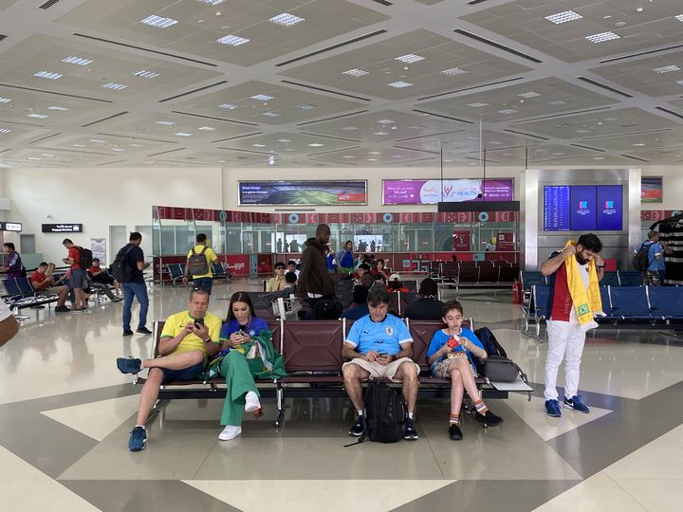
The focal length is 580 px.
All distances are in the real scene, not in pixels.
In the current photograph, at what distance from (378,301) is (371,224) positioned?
75.8 ft

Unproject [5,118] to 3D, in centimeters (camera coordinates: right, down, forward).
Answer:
(-967, -394, 1669)

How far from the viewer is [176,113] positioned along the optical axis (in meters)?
16.2

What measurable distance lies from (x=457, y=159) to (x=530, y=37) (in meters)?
16.2

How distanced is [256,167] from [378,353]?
2497 cm

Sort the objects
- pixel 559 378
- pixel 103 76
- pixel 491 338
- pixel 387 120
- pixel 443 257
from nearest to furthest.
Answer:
1. pixel 491 338
2. pixel 559 378
3. pixel 103 76
4. pixel 387 120
5. pixel 443 257

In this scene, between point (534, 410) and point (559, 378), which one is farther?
point (559, 378)

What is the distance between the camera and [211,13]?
8.84m

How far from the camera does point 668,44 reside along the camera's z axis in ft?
34.0

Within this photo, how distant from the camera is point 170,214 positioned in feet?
73.6

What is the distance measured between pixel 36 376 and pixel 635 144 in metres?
22.0

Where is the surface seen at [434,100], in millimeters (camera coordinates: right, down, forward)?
(2391, -3992, 14844)

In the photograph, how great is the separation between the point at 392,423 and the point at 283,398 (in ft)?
3.41

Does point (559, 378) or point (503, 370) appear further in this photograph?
point (559, 378)

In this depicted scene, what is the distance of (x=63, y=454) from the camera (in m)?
4.20

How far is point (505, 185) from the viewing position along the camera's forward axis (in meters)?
29.3

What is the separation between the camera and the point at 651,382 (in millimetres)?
6332

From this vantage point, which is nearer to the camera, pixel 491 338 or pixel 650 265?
pixel 491 338

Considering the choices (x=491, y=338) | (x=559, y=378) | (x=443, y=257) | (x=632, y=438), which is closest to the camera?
(x=632, y=438)

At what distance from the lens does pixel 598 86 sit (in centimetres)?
1355

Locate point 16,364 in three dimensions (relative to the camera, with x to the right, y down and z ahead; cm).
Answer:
(-413, 138, 738)

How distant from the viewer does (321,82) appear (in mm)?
13172

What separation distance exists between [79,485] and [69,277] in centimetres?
1092
